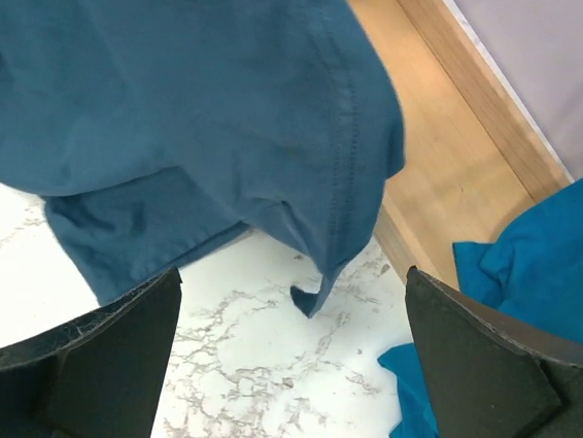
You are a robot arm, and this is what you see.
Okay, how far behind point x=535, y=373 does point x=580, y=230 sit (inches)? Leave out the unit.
14.4
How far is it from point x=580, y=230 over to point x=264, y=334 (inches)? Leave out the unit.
14.3
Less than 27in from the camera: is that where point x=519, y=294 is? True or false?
True
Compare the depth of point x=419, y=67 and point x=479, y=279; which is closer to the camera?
point x=479, y=279
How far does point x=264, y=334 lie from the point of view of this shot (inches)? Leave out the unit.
16.2
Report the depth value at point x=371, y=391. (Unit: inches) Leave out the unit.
16.3
